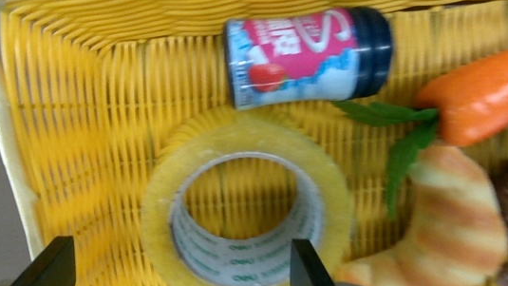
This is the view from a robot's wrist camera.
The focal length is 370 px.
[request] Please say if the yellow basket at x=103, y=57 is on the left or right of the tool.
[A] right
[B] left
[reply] B
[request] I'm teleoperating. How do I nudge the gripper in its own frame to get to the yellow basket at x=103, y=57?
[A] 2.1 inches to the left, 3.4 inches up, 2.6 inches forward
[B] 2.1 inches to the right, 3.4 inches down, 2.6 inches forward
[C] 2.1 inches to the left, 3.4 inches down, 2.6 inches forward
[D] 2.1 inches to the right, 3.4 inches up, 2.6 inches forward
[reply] A
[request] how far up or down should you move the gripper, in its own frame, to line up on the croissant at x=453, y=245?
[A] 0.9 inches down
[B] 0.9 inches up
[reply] A
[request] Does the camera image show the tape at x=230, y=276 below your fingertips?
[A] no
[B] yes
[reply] B
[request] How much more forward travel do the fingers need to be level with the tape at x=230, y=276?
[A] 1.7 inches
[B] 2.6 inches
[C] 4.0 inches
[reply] A
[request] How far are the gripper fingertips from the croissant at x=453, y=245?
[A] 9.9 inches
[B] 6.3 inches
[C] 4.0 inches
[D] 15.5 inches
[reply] B
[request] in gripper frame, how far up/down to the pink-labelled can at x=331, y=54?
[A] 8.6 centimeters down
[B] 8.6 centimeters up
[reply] B
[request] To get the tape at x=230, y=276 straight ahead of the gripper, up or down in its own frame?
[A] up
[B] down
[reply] B
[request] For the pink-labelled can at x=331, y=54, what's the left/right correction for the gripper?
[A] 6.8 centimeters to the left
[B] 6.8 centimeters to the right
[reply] B
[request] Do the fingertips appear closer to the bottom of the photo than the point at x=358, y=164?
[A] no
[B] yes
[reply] B
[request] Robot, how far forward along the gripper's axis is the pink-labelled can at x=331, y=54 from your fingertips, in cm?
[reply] 1.9 centimeters
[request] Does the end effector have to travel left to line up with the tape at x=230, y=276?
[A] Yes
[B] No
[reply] B
